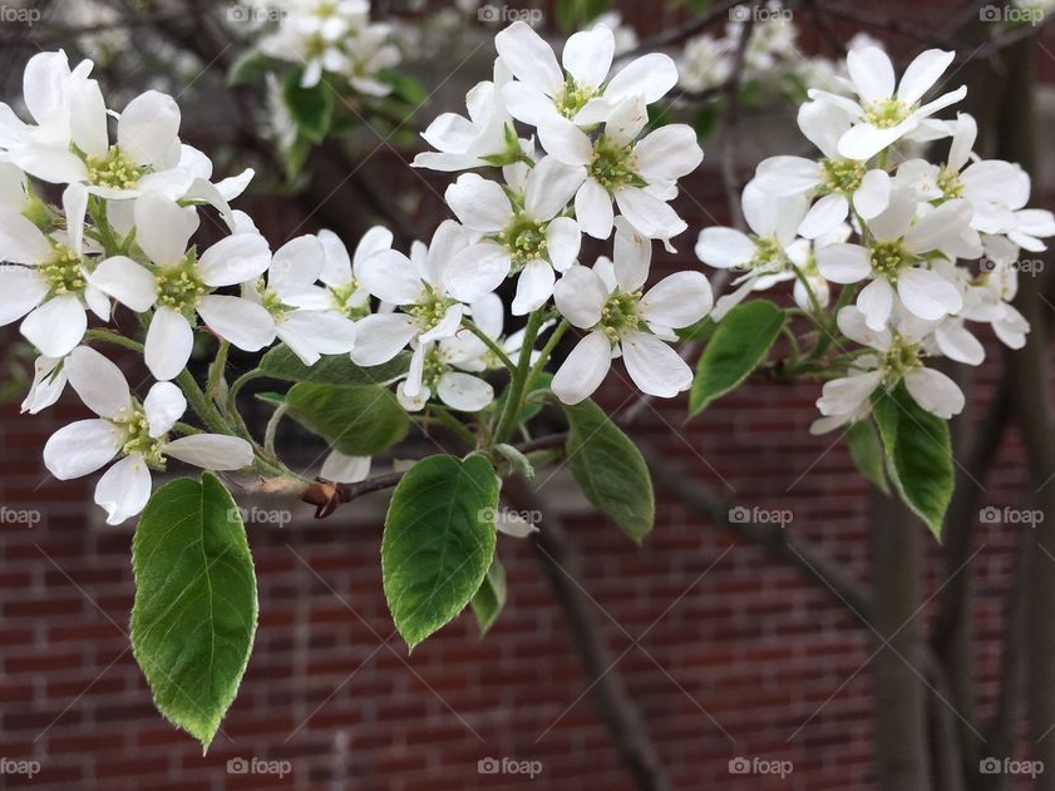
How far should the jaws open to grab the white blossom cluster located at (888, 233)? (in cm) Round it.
6 centimeters wide.
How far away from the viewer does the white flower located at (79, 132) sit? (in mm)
It's roughly 198 millimeters from the lens.
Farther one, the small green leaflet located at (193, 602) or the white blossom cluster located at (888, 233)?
The white blossom cluster is more distant.
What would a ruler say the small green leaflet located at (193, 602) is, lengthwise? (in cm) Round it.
Looks like 4 centimeters.
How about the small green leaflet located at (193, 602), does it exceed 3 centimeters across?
no
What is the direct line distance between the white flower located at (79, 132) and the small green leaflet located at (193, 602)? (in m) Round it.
Estimated: 0.07 meters.
